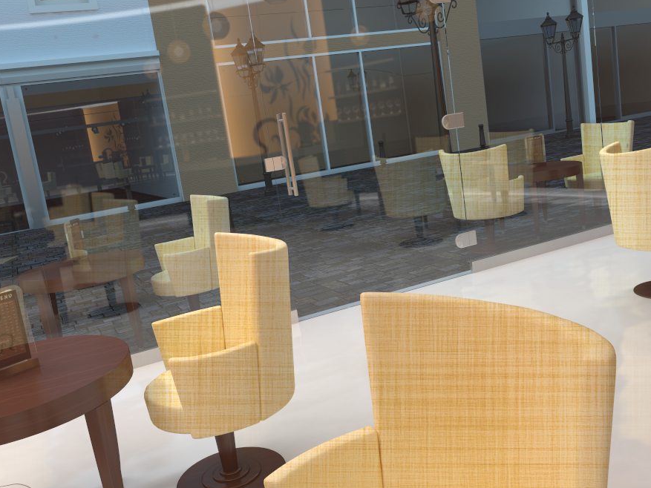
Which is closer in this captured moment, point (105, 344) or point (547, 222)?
point (105, 344)

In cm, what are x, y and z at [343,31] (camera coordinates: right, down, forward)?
(13, -158, 488)

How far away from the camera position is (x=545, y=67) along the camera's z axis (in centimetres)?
574

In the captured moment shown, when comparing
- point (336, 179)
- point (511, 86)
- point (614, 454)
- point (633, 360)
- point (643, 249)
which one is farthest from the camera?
point (511, 86)

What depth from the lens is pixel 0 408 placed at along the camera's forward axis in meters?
2.20

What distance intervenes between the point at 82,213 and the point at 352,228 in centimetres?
197

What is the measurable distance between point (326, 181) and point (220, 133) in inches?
34.8

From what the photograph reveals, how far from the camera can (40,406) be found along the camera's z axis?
218 cm

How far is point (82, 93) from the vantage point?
164 inches

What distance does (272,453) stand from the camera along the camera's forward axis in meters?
3.01

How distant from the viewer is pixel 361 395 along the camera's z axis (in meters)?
3.51

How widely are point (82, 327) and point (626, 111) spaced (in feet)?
17.0

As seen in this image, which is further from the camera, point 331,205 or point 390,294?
point 331,205

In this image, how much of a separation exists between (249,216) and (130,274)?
0.91 metres

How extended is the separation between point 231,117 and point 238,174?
1.31ft

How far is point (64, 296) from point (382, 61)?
2.86m

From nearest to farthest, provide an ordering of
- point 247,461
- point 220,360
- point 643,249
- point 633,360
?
point 220,360 < point 247,461 < point 633,360 < point 643,249

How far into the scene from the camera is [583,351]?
119cm

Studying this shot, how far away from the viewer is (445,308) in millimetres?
1593

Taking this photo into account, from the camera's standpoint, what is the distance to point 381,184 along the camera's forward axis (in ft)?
16.9

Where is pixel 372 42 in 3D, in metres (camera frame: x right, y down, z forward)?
(0.36, -1.54, 4.99)

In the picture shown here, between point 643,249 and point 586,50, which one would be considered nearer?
point 643,249

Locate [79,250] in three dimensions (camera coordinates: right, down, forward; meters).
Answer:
(-1.59, 0.04, 4.25)
